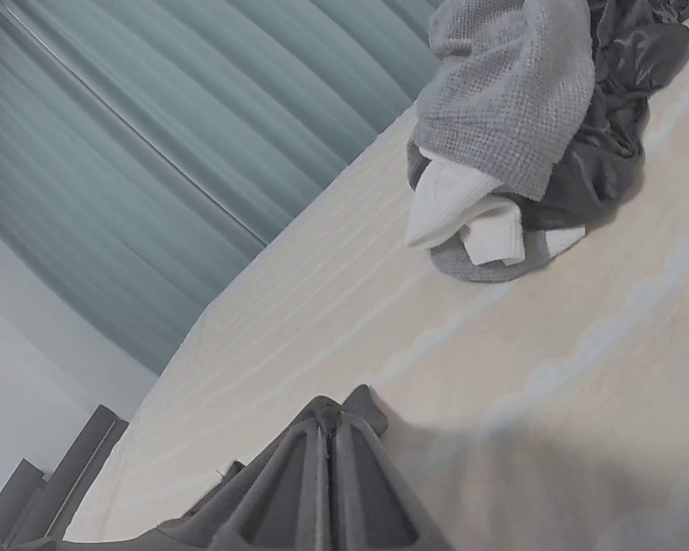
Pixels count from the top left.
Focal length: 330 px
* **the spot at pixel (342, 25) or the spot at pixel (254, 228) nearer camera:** spot at pixel (342, 25)
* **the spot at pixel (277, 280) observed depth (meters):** 0.735
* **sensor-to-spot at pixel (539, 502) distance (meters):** 0.105
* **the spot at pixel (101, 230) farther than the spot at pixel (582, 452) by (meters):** 1.569
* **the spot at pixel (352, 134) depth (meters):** 1.340
